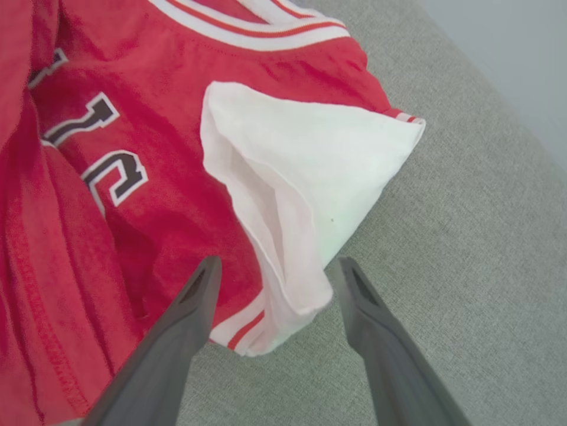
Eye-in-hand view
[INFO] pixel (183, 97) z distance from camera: 14.0 cm
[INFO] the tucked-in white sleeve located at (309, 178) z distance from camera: 13.6 cm
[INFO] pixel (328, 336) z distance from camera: 15.8 cm
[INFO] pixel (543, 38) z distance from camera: 28.1 cm
